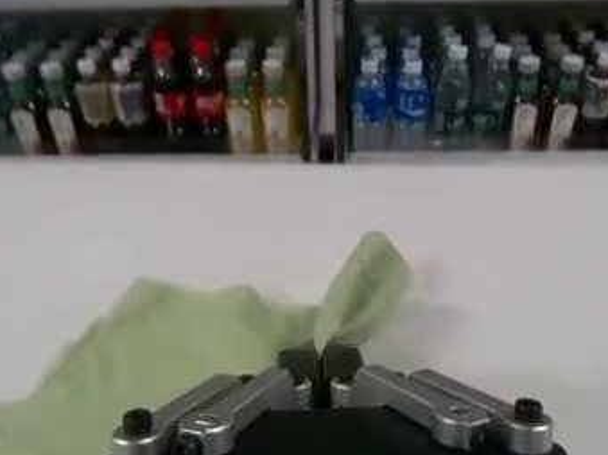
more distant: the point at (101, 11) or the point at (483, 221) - the point at (101, 11)
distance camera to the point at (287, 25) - 1284 mm
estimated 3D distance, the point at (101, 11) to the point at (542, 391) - 1390 mm
